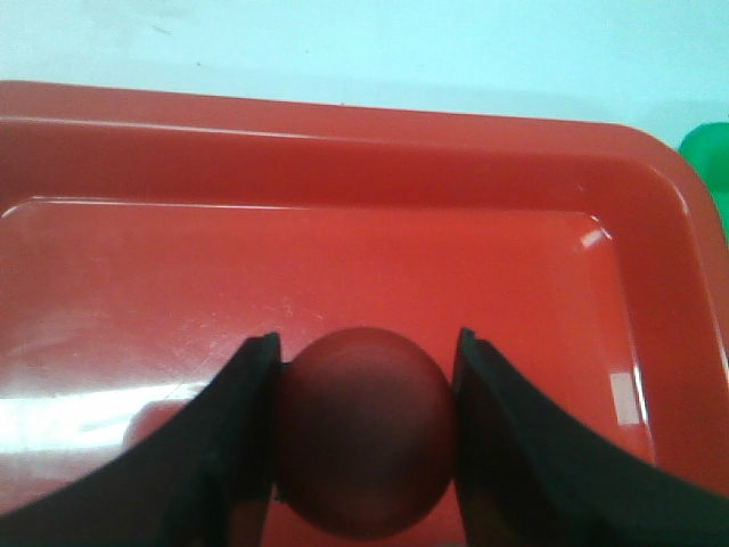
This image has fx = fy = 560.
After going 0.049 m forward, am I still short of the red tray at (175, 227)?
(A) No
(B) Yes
(B) Yes
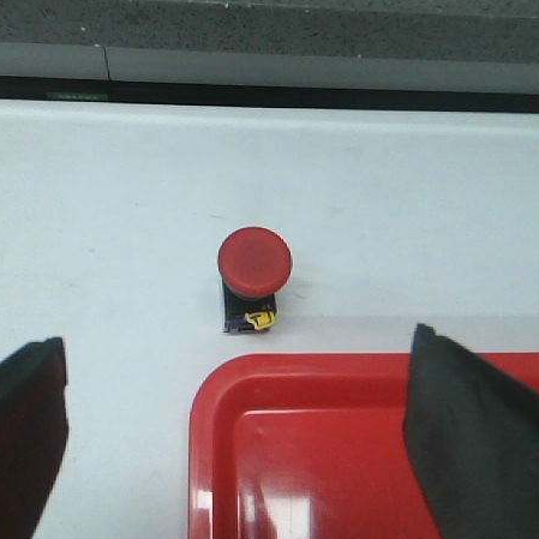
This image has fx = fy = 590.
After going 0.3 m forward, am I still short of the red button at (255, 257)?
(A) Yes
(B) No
(B) No
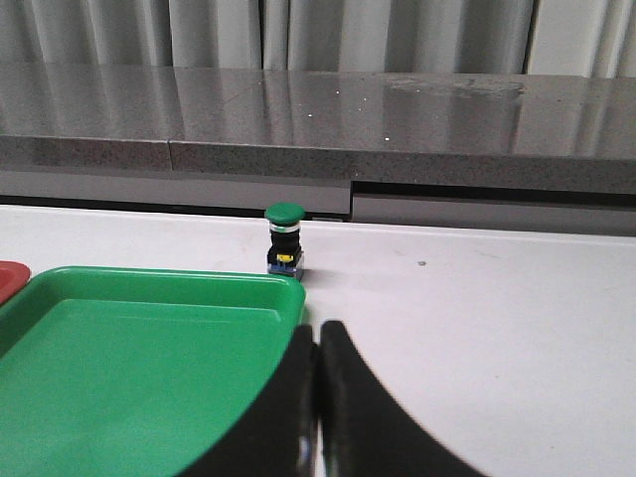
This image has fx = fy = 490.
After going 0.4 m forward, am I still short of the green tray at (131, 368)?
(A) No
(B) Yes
(A) No
